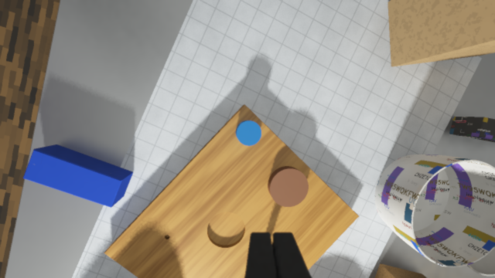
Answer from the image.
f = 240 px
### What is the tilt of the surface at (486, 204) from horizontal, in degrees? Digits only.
87

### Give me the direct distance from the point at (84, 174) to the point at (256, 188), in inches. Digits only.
5.9

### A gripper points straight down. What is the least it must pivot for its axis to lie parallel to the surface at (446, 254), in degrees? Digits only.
2

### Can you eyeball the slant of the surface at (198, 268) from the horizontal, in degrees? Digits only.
0

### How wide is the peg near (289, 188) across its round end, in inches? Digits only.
1.5

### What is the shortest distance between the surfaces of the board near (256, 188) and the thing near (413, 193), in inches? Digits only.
1.0

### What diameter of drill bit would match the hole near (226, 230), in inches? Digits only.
1.5

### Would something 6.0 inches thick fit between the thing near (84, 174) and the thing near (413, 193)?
yes

